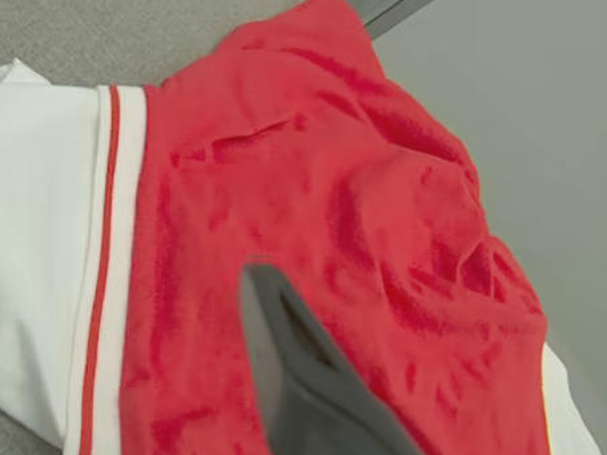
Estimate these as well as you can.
- Not the pixel distance, the real one: how far is the garment at (x=300, y=229) from the surface at (x=268, y=64)? Use centimeters. Format: JSON
- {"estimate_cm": 8.4}
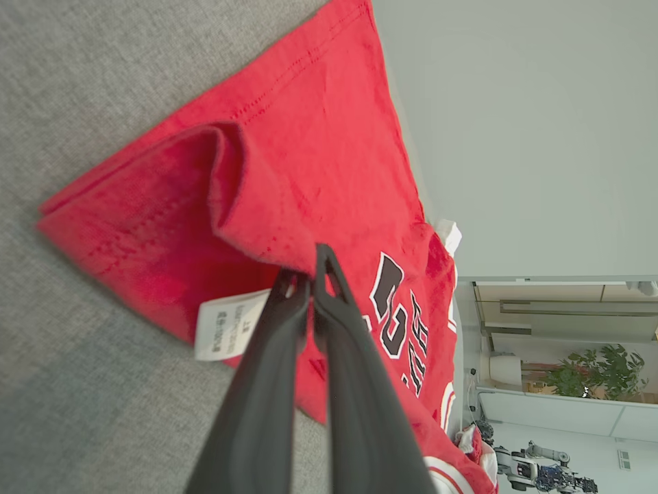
- Not the pixel distance, the real one: how far is the surface at (x=560, y=217) from the surface at (x=619, y=208)? Use centimeters. Format: JSON
- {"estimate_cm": 10.0}
